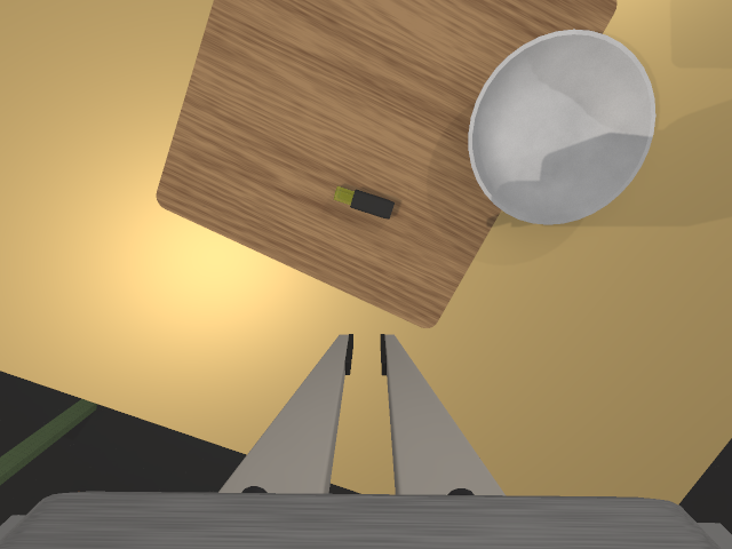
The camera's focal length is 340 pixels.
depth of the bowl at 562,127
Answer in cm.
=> approx. 26.8 cm
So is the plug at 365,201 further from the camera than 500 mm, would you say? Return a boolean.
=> false
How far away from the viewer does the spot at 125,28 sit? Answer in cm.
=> approx. 26.7 cm
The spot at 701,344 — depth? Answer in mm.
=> approx. 314 mm
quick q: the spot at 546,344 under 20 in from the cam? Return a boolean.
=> true
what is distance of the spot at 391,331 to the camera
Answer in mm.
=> approx. 322 mm
